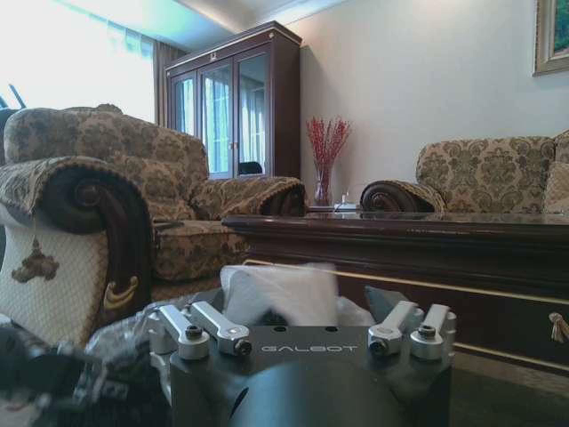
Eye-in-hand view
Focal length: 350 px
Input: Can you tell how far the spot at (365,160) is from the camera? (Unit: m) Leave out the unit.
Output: 2.91
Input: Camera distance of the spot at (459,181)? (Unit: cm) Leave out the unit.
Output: 218
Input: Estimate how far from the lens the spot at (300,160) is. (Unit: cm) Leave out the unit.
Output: 331
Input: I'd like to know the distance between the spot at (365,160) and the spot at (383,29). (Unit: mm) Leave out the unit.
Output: 1062
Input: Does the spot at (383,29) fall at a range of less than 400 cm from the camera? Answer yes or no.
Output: yes
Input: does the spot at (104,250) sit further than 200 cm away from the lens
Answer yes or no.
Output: no
